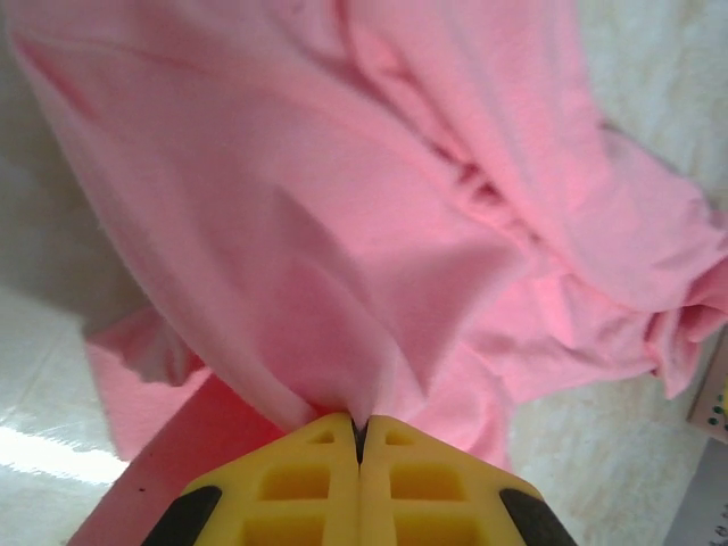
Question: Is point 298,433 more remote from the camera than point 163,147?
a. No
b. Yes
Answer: a. No

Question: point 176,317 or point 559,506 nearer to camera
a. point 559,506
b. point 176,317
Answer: b. point 176,317

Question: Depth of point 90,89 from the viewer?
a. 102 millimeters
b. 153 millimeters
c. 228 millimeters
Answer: a. 102 millimeters

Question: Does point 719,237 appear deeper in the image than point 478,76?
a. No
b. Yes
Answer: b. Yes

